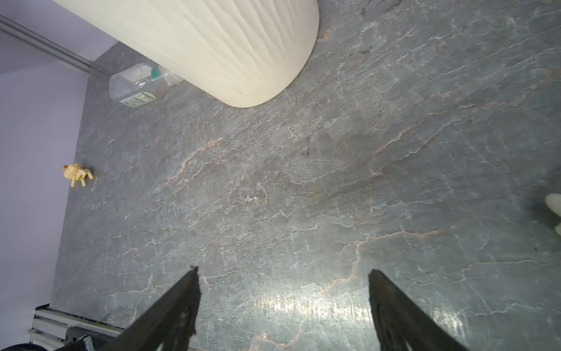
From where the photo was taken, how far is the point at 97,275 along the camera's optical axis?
17.25 inches

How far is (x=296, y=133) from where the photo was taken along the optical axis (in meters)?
0.278

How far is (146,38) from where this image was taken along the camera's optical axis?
0.590 feet

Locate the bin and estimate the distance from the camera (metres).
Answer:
[212,39], 0.190 metres

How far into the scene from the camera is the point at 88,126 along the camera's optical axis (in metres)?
0.603

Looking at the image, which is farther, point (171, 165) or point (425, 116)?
point (171, 165)

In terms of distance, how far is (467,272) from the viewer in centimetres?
17.7

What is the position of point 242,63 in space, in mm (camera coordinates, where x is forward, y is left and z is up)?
(226, 47, 114)

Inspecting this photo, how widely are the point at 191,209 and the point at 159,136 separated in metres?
0.187

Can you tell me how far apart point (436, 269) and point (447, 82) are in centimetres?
17.9

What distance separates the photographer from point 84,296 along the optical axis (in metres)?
0.448

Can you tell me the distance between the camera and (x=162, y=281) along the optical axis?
345 millimetres

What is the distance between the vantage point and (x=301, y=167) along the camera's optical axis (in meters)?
0.266

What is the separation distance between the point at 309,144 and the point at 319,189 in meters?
0.059

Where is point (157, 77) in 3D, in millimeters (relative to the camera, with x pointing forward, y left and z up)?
(397, 255, 173)

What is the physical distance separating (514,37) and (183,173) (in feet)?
1.540

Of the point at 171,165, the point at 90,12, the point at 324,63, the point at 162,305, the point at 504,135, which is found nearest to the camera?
the point at 162,305

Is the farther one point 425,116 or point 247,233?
point 247,233
